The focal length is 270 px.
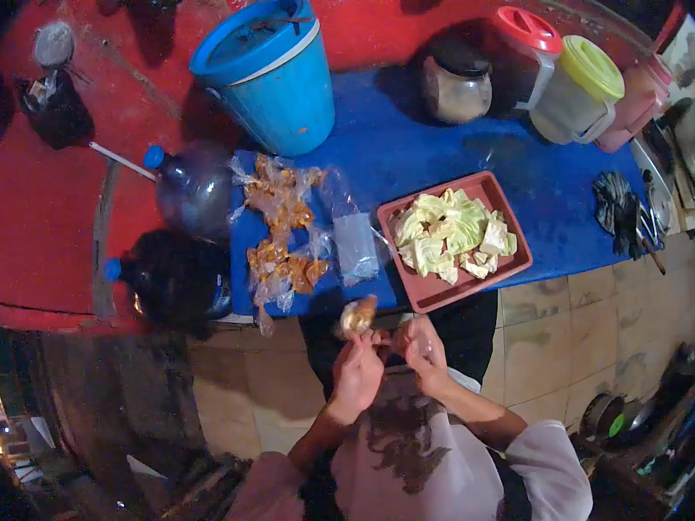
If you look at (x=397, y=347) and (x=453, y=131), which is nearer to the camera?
(x=397, y=347)

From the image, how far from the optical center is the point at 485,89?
388 mm

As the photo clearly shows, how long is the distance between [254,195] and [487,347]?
0.640 m

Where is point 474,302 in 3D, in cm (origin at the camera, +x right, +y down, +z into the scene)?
(30.4, 10.2, 58.6)

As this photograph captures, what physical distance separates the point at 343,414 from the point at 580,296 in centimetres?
118.9

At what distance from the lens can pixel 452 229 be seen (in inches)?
17.69

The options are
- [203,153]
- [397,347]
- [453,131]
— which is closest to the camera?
[397,347]

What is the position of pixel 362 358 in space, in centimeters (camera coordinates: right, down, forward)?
(2.1, 13.9, 36.2)

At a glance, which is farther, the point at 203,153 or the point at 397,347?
the point at 203,153

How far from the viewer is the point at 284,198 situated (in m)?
0.504

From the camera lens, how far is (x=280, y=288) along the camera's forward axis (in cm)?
49.7

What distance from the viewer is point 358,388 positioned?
339mm

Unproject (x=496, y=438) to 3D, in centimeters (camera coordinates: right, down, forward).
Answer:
(25.1, 30.7, 32.8)

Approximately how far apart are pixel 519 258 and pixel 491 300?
0.178 meters

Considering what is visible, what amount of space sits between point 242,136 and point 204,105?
21.8 cm

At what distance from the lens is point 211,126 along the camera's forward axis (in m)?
0.640

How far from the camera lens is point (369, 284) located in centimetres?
48.2

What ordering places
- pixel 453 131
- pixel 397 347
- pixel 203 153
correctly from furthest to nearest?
pixel 203 153, pixel 453 131, pixel 397 347

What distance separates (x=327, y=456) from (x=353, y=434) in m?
0.053

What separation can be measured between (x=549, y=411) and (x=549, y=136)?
128.1cm

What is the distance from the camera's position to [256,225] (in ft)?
1.730

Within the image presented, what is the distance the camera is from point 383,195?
505mm
